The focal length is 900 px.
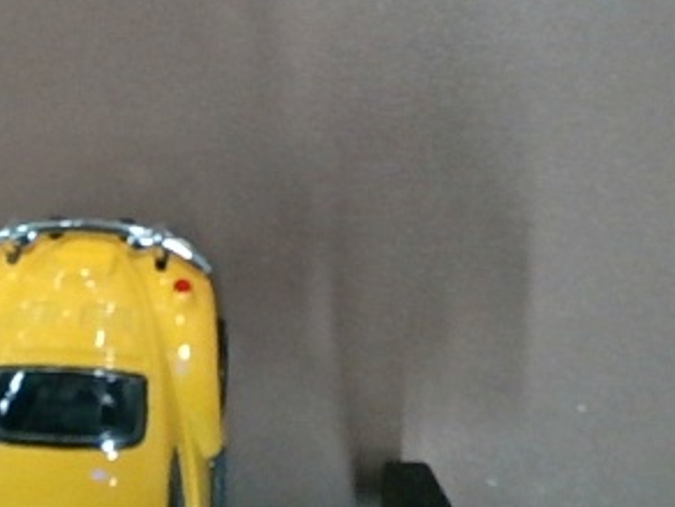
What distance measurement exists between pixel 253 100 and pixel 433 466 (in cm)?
6.9

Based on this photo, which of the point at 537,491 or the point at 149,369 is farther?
the point at 537,491

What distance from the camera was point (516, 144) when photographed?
15.1 cm

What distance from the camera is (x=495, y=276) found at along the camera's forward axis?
155 mm

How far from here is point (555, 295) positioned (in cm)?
15.6

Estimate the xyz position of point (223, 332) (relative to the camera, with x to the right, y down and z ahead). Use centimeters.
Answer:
(-2.0, 1.3, 15.3)

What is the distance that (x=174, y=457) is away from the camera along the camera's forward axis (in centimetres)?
13.6

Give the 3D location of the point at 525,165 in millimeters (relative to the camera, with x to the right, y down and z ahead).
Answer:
(30, -15, 151)

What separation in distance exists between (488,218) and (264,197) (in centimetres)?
3.7

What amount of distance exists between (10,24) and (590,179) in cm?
9.9

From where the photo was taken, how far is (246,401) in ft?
0.516

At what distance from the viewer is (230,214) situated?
15.0cm

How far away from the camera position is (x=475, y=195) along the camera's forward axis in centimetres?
15.2

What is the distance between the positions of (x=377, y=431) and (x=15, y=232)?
0.232ft

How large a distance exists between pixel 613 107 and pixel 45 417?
0.330ft

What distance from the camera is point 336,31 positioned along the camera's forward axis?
145mm

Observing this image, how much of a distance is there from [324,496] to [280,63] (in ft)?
0.245

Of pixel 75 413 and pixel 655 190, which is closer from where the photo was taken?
pixel 75 413

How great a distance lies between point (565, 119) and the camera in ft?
0.493

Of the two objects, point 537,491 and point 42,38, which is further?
point 537,491

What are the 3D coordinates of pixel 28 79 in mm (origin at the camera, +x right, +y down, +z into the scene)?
(-52, -29, 143)
